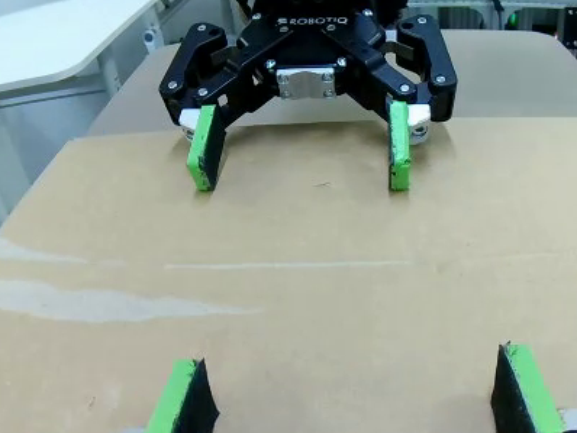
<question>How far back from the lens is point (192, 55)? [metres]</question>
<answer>~0.268 m.</answer>
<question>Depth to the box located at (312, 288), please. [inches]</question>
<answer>~7.2 in.</answer>
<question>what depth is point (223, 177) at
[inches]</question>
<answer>~10.2 in.</answer>
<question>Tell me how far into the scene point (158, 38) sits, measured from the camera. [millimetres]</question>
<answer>~1593 mm.</answer>
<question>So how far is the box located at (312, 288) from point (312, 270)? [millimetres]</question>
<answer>~18 mm.</answer>
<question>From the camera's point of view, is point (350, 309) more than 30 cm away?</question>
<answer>No.</answer>
